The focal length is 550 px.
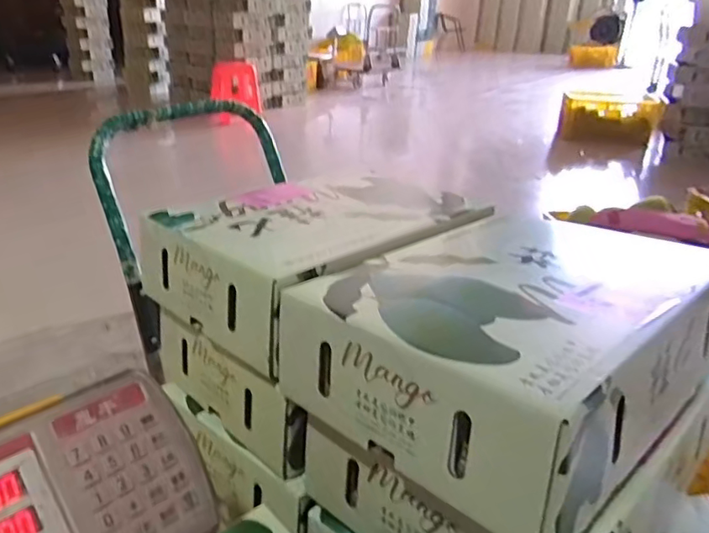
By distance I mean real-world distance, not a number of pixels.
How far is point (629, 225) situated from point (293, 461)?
1.15 metres

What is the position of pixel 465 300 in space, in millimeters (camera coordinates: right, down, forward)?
(103, 32, 538)

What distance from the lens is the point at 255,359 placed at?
60.0cm

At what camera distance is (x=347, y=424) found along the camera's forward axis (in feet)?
1.69

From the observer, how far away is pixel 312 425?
0.58 m

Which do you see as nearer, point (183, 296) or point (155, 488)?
point (155, 488)

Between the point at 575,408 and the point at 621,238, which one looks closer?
the point at 575,408

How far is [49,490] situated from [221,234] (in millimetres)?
321

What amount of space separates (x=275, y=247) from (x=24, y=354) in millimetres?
1236

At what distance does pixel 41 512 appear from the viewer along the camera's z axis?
0.41 m

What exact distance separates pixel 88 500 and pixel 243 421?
0.24 metres

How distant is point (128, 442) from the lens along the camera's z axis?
0.47m

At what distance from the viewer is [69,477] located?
1.414ft

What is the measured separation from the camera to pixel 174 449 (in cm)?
48.9

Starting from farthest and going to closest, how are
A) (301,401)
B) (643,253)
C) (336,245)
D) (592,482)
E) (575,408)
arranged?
(643,253) → (336,245) → (301,401) → (592,482) → (575,408)

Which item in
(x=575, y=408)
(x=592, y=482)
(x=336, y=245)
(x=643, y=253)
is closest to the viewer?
(x=575, y=408)

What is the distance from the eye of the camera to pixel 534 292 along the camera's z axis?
1.798ft

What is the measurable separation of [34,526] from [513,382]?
1.231 ft

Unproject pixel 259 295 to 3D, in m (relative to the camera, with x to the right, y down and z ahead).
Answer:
(-0.099, 0.030, 0.564)

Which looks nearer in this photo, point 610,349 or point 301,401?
point 610,349

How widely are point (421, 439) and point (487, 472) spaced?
2.25 inches

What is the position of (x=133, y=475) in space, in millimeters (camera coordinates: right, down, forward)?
(-189, 178, 457)

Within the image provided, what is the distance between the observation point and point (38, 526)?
1.336 feet
